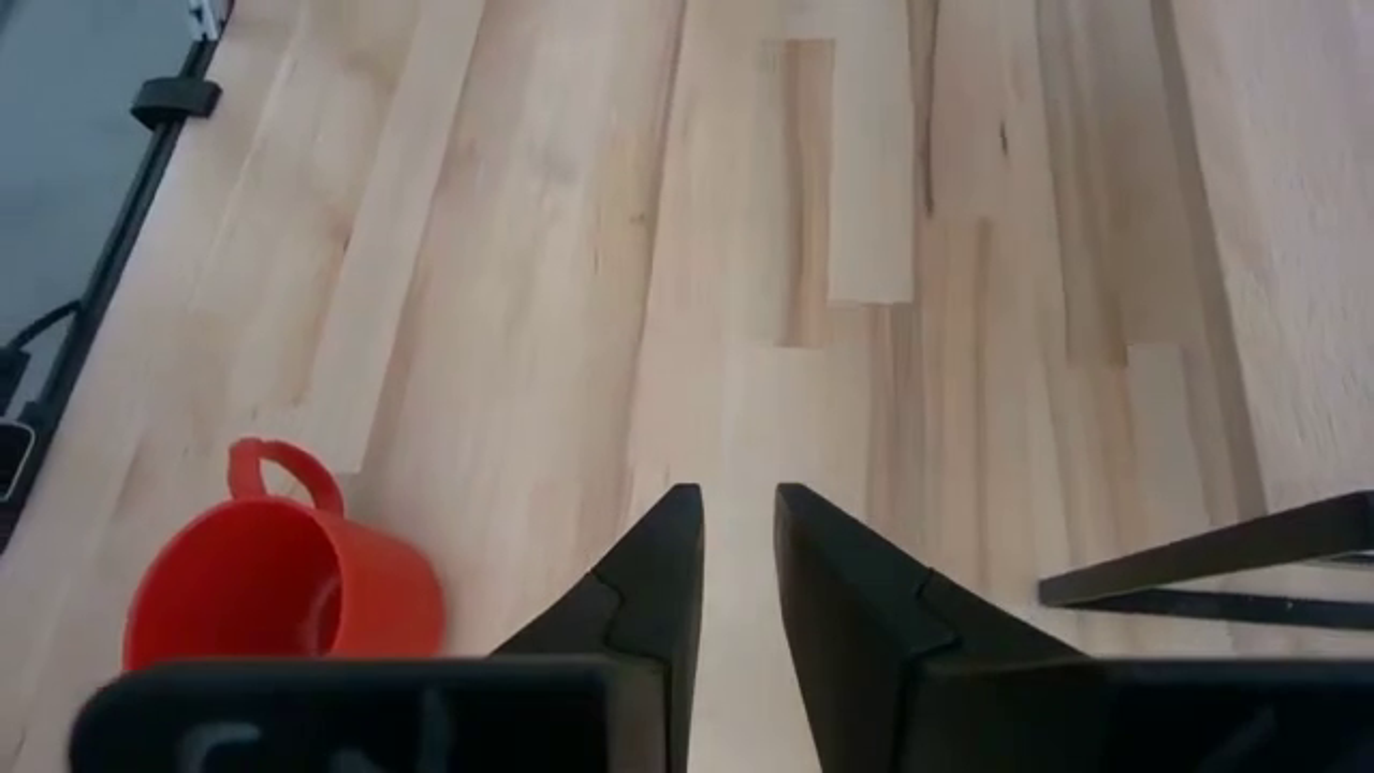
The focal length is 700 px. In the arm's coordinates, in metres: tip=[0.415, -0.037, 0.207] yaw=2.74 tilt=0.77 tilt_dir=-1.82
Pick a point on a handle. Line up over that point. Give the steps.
Handle: pixel (250, 451)
Spot straight below the gripper: (778, 620)
Offset right in the image ≈ -0.207 m
Offset up in the image ≈ 0.061 m
Image right, in the arm's axes = (cos(yaw), sin(yaw)) = (cos(2.74), sin(2.74)) = (-0.920, 0.391)
Image up, in the arm's axes = (-sin(yaw), cos(yaw)) = (-0.391, -0.920)
Move = offset right × image right + offset up × image up = -0.207 × (-0.920, 0.391) + 0.061 × (-0.391, -0.920) = (0.167, -0.137) m
Goal = tip + move = (0.415, -0.037) + (0.167, -0.137) = (0.582, -0.174) m
Length of the move = √(0.167² + (-0.137)²) = 0.216 m
Lined up already (within 0.02 m)? 0.216 ≥ 0.02, so no
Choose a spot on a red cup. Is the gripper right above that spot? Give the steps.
Red cup: pixel (280, 580)
Spot straight below the gripper: (778, 620)
Offset right in the image ≈ -0.214 m
Offset up in the image ≈ 0.016 m
Image right, in the arm's axes = (cos(yaw), sin(yaw)) = (cos(2.74), sin(2.74)) = (-0.920, 0.391)
Image up, in the arm's axes = (-sin(yaw), cos(yaw)) = (-0.391, -0.920)
Move = offset right × image right + offset up × image up = -0.214 × (-0.920, 0.391) + 0.016 × (-0.391, -0.920) = (0.191, -0.098) m
Goal = tip + move = (0.415, -0.037) + (0.191, -0.098) = (0.606, -0.135) m
Length of the move = √(0.191² + (-0.098)²) = 0.215 m
Lined up (within 0.02 m)? 0.215 ≥ 0.02, so no
